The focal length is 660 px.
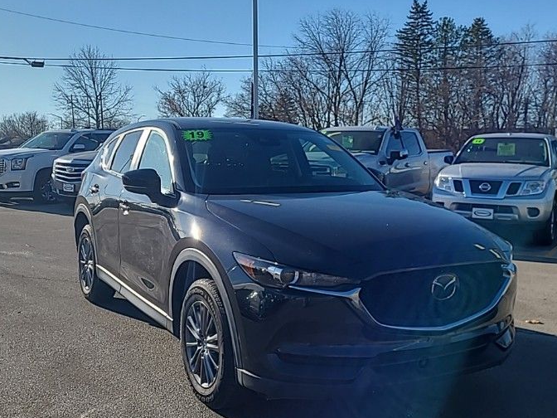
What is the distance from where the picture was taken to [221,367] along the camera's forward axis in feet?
12.3

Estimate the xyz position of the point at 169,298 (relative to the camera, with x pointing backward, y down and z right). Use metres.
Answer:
(-4.45, 0.61, -0.73)

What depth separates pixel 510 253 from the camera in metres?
4.07

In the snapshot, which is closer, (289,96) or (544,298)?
(544,298)

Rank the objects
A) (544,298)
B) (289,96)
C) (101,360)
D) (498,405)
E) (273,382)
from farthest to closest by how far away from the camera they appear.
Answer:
(289,96), (544,298), (101,360), (498,405), (273,382)

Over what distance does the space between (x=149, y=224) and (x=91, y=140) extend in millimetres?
13859

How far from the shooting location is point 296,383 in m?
3.33

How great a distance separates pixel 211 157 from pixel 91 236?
2.08 meters

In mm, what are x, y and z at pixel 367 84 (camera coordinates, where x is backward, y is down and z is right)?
(-50738, -9596, 6869)

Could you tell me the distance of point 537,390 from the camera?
168 inches

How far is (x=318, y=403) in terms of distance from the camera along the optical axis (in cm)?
412

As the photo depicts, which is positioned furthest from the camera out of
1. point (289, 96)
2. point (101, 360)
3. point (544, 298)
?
point (289, 96)

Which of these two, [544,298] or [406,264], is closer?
[406,264]

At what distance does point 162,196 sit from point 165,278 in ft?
1.89

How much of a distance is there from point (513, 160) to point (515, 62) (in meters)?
46.6

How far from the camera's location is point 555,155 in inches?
445

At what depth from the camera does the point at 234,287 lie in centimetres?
361

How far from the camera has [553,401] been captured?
4.08 meters

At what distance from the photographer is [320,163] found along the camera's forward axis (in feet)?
17.5

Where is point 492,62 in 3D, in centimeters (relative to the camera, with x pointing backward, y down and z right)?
(-5310, -1185, 1736)

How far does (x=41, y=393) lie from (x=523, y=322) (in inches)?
161

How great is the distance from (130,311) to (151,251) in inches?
64.6

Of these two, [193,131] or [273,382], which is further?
[193,131]
